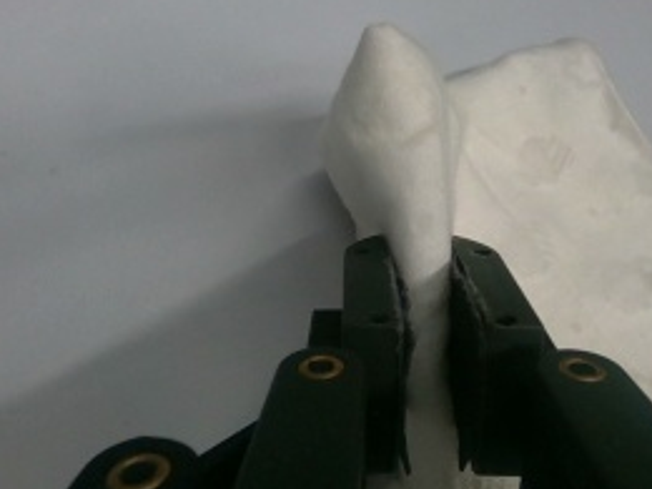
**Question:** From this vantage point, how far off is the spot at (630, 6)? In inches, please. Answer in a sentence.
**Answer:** The spot at (630, 6) appears at a camera distance of 10.1 inches.

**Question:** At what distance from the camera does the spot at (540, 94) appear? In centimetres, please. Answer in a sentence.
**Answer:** The spot at (540, 94) has a depth from the camera of 15.5 centimetres.

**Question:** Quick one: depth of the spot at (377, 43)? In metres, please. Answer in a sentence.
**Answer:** In this image, the depth of the spot at (377, 43) is roughly 0.095 metres.

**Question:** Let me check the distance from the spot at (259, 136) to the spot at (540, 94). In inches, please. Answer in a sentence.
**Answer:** Going straight from the spot at (259, 136) to the spot at (540, 94) covers 3.3 inches.

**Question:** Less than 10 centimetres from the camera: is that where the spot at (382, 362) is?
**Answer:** yes

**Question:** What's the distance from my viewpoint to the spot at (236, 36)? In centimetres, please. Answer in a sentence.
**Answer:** In this image, the depth of the spot at (236, 36) is roughly 14.6 centimetres.

